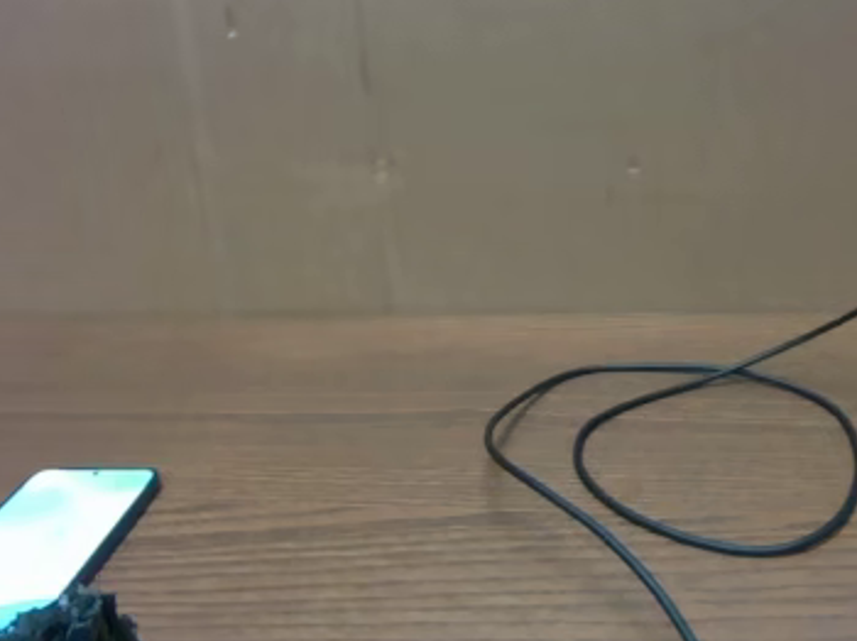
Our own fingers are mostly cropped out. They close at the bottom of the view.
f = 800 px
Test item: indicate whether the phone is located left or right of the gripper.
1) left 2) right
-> 1
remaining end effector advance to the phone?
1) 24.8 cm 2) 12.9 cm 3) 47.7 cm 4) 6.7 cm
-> 1
